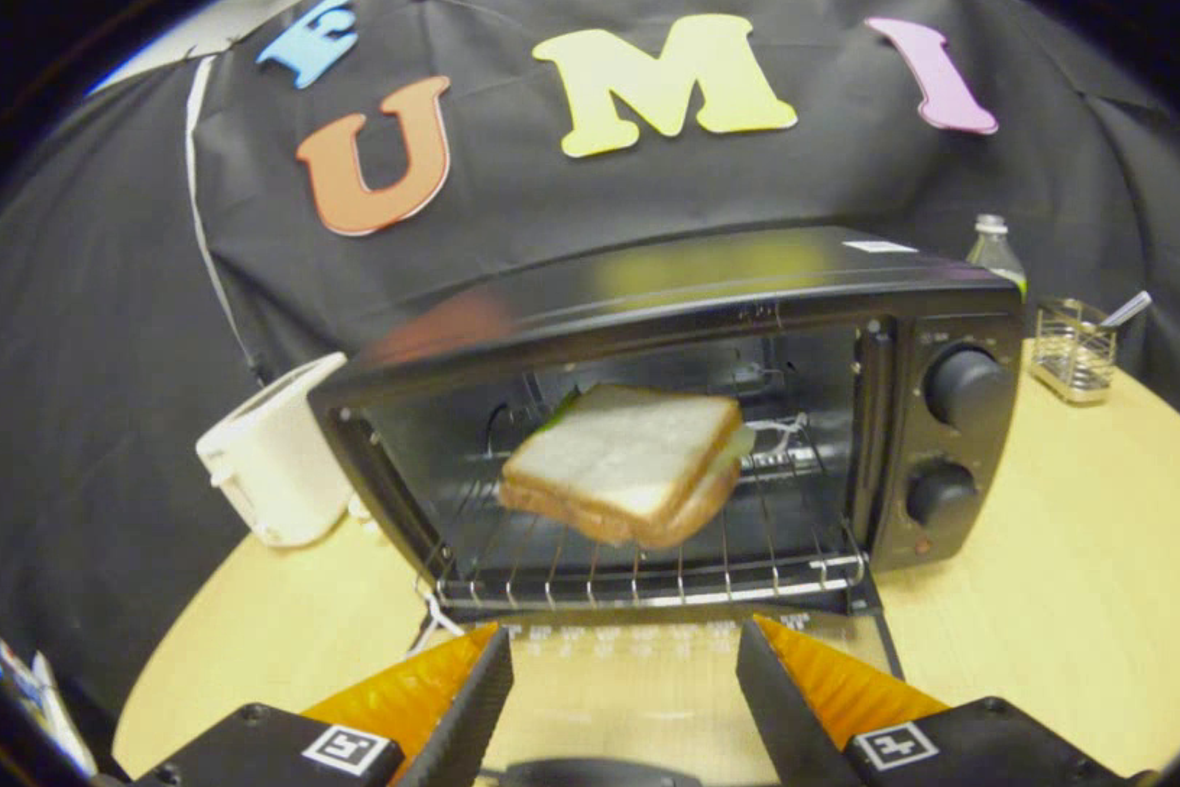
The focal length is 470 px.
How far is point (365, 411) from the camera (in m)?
0.21
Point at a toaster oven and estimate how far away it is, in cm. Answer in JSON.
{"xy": [810, 321], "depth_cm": 14.7}
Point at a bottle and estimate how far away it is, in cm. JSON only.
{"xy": [991, 252], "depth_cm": 27.0}
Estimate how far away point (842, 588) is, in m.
0.20
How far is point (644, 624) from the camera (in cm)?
26.5
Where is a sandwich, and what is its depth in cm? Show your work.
Position in the image: (623, 469)
Edges: (513, 453), (737, 478)
Apparent span = √((737 - 513)² + (478 - 453)²) = 225 px
Physical span ≈ 11.3 cm
Depth = focal length × physical span / apparent span = 470 × 11.3 / 225 = 23.6 cm
